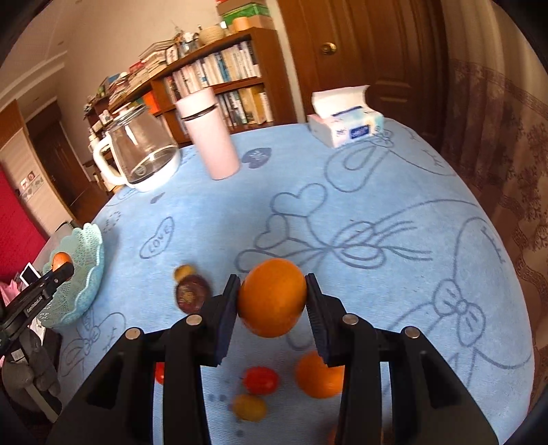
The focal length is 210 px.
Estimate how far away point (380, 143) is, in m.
0.329
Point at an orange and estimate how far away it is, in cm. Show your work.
Pixel: (273, 292)
Endpoints: (243, 282), (301, 313)
Apparent size = √((301 - 243)² + (313 - 282)²) = 66 px
Actual size ≈ 3.4 cm
Distance = focal length × actual size / apparent size = 210 × 3.4 / 66 = 10.8 cm
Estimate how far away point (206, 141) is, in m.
0.314
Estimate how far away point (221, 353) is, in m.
0.067
